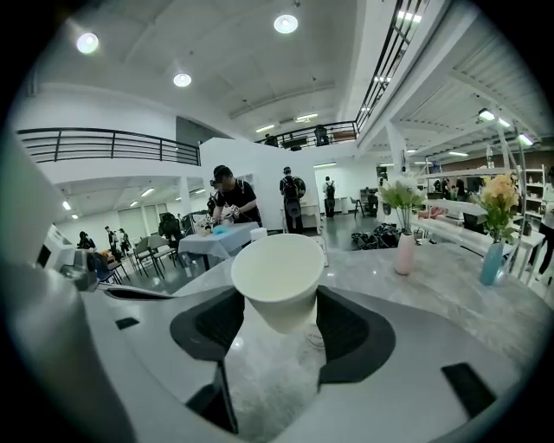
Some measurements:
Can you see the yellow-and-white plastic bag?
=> no
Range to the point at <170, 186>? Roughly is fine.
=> around 3.7 m
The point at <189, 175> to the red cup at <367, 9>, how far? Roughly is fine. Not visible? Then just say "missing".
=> missing
